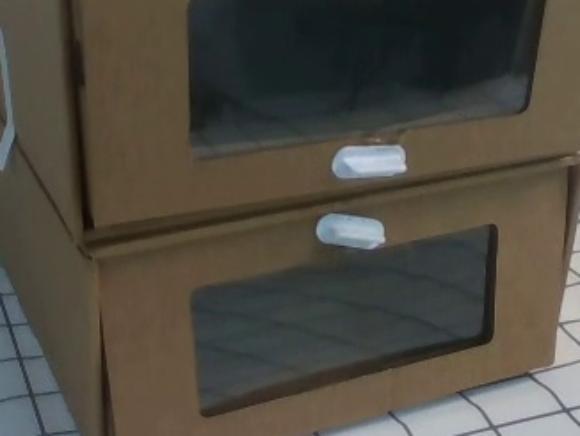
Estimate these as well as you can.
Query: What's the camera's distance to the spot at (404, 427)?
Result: 58.6 centimeters
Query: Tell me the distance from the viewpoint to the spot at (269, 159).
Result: 49.1 centimeters
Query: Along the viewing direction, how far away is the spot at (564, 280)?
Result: 61.1 centimeters
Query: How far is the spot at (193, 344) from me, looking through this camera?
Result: 51.6 centimeters
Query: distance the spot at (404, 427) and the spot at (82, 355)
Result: 18.3 centimeters
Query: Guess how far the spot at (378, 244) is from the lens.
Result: 53.5 centimeters
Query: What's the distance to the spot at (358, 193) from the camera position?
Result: 52.6 centimeters
